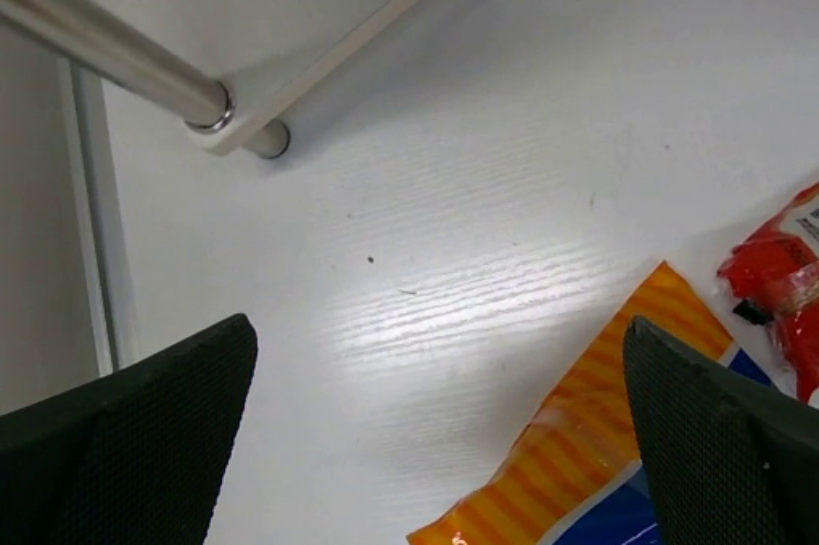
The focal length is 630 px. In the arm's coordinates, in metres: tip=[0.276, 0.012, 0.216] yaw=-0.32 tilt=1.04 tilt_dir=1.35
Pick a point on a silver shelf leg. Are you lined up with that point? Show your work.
Silver shelf leg: pixel (90, 23)
Where the gripper would land if lowered straight down: (514, 336)
Error right in the image ~ -0.139 m
Error up in the image ~ 0.110 m
Image right, in the arm's axes = (cos(yaw), sin(yaw)) = (cos(-0.32), sin(-0.32)) = (0.949, -0.315)
Image up, in the arm's axes = (-sin(yaw), cos(yaw)) = (0.315, 0.949)
Move = error right * image right + error up * image up = -0.139 * (0.949, -0.315) + 0.110 * (0.315, 0.949) = (-0.097, 0.148) m
Target = tip + move = (0.276, 0.012) + (-0.097, 0.148) = (0.179, 0.160) m
Length of the move = sqrt((-0.097)**2 + 0.148**2) = 0.177 m
Lined up (within 0.02 m)? 0.177 >= 0.02, so no
